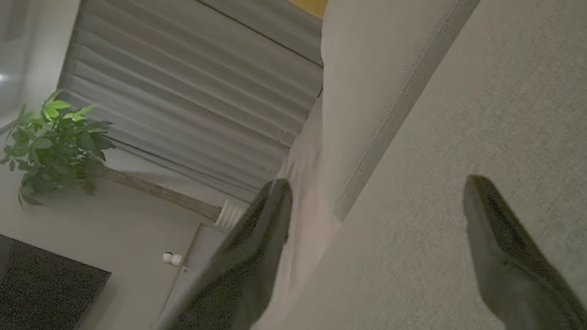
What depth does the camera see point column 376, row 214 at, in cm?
I'd say 39.1 centimetres.
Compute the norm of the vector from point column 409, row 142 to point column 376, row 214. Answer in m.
I get 0.076 metres.
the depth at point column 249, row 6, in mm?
Maybe 3758 millimetres.
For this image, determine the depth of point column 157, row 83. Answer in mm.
Approximately 4105 millimetres.
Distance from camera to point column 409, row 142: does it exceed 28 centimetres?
yes
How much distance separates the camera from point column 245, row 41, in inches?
152.8 inches, roughly.
